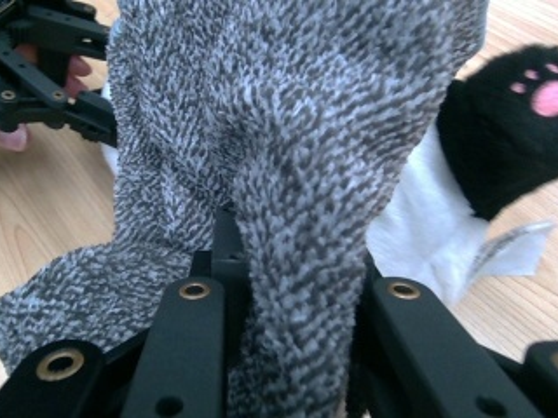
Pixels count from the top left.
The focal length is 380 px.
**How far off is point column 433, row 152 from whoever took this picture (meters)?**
~0.153 meters.

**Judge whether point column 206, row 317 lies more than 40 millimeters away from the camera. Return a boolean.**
True

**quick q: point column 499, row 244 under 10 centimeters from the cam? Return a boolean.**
False

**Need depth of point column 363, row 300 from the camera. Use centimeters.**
~7.9 centimeters.

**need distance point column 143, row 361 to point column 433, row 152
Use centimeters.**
~13.4 centimeters.

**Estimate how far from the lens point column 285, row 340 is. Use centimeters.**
~7.1 centimeters.

